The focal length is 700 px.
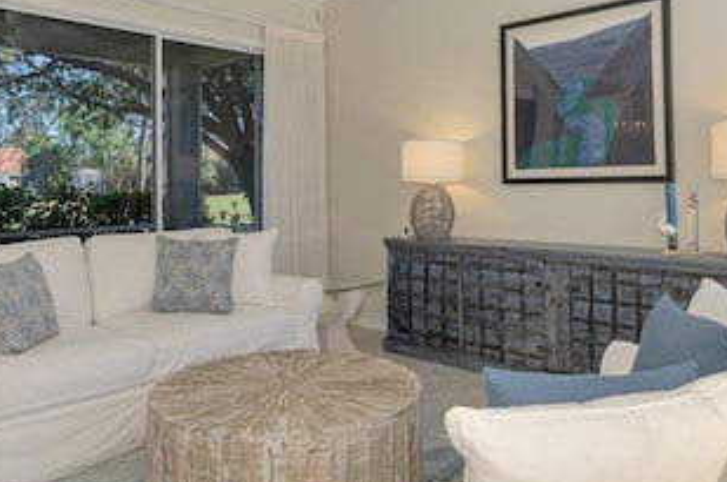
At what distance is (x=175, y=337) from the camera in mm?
3297

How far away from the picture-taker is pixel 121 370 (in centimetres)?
305

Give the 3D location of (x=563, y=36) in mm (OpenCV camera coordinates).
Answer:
(1222, -1258, 4223)

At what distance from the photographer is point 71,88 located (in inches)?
172

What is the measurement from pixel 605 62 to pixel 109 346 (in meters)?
3.10

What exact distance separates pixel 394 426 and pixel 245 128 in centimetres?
366

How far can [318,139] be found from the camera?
565cm

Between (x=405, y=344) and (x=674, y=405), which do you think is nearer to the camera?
(x=674, y=405)

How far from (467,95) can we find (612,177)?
119cm

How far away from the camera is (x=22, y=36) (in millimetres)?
4102

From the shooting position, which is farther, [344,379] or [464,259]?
[464,259]

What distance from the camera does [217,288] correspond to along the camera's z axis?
12.2ft

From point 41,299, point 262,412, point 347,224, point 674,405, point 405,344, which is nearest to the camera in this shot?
point 674,405

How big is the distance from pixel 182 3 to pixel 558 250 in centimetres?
300

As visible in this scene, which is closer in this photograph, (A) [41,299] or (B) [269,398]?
(B) [269,398]

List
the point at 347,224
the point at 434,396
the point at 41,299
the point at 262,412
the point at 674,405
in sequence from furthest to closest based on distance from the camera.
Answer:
the point at 347,224, the point at 434,396, the point at 41,299, the point at 262,412, the point at 674,405

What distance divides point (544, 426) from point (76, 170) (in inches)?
158

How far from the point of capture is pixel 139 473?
2.91 m

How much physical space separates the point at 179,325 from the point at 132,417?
49cm

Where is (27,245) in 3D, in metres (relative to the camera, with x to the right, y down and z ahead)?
(-1.64, 0.02, 3.43)

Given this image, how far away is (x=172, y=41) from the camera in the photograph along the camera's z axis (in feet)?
15.9

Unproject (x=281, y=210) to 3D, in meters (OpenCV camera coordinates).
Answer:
(-0.63, -0.24, 5.38)

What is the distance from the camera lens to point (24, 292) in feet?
9.92
